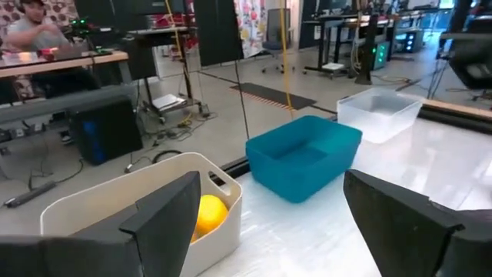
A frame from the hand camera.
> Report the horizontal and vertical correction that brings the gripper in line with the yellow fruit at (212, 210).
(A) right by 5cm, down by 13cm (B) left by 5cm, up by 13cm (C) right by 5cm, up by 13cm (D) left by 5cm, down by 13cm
(D) left by 5cm, down by 13cm
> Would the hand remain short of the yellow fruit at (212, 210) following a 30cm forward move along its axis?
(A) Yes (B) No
(B) No
